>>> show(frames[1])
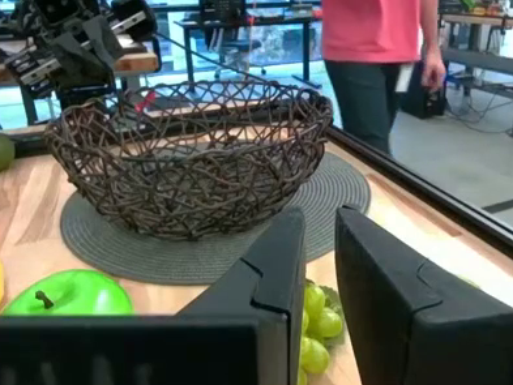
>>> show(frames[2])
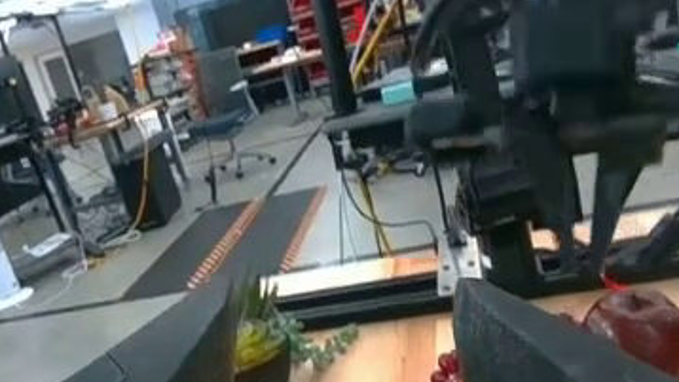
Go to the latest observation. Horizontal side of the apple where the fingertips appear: left
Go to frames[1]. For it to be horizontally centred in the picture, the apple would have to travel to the right.
